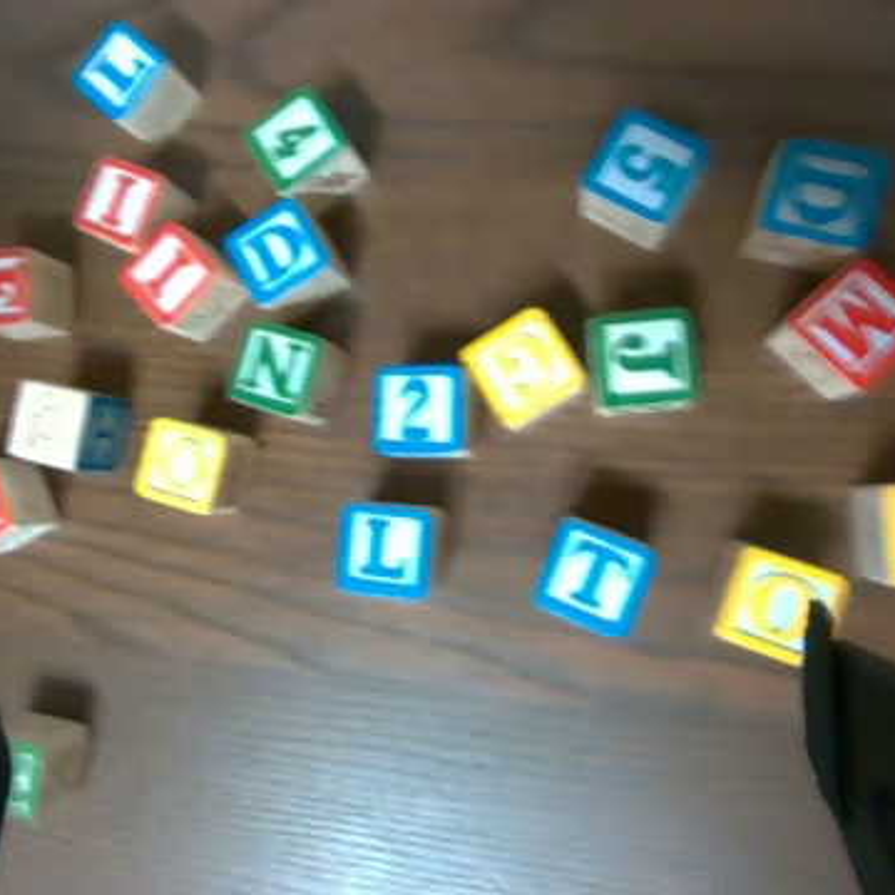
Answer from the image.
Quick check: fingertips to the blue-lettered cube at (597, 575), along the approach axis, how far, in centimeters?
14.4 centimeters

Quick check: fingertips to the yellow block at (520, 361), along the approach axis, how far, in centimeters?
18.2 centimeters

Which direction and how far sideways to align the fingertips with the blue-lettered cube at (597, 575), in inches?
2.7 inches right

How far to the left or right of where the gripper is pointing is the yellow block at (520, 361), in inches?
1.7 inches right

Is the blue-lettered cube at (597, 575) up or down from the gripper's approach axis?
down

